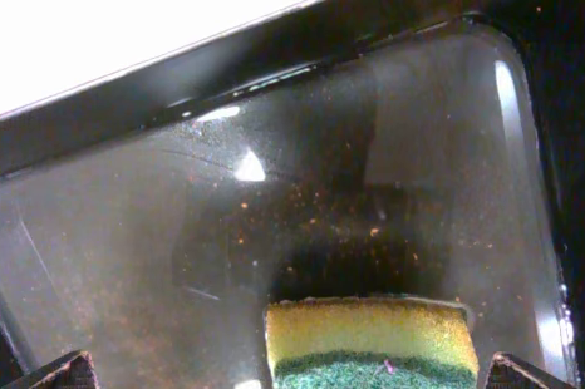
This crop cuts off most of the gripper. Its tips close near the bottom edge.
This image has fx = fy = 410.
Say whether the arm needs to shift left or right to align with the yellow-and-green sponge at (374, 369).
Right

